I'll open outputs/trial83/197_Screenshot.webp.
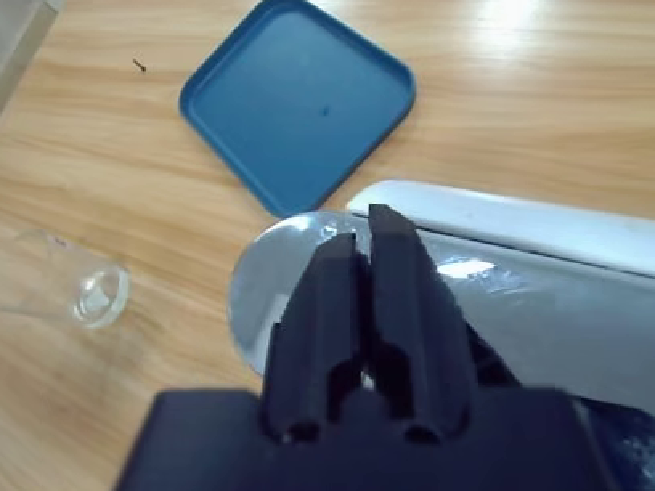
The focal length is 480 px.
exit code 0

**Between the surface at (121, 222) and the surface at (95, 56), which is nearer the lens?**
surface at (121, 222)

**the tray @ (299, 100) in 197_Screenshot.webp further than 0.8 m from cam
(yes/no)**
no

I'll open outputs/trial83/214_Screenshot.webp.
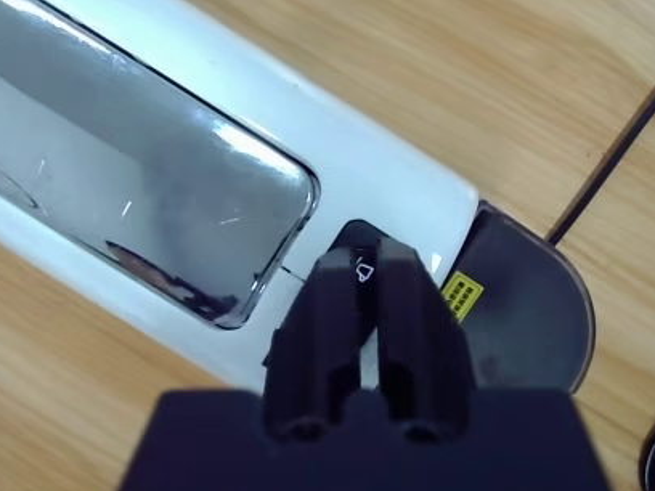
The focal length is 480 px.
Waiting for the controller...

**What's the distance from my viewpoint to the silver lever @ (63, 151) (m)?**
0.129

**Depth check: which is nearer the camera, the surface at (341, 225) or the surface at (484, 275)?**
surface at (341, 225)

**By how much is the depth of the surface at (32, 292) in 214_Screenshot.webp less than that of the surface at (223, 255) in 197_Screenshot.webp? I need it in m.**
0.062

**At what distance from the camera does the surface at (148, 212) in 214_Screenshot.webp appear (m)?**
0.128

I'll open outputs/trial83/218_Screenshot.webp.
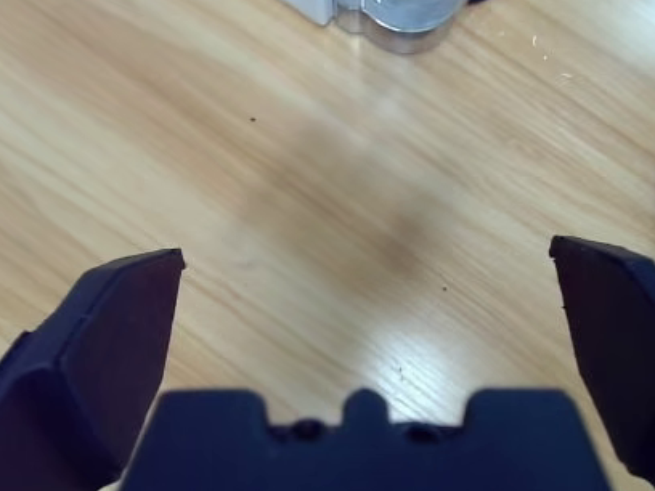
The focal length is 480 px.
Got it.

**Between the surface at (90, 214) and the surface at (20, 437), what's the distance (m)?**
0.266

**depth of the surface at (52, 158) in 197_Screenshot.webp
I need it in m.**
0.608

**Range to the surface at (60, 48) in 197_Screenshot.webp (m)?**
0.702

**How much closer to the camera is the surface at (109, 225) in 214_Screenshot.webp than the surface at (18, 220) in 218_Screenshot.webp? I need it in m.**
0.183

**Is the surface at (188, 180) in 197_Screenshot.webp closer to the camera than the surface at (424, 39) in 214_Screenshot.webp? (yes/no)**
no

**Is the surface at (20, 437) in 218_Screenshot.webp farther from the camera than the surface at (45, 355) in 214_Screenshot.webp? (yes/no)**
no

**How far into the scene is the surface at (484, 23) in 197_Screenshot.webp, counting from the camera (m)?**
0.402

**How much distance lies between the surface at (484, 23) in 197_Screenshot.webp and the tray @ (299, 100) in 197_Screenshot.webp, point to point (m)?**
0.174

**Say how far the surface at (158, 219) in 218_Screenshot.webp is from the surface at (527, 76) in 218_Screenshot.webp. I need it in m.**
0.251

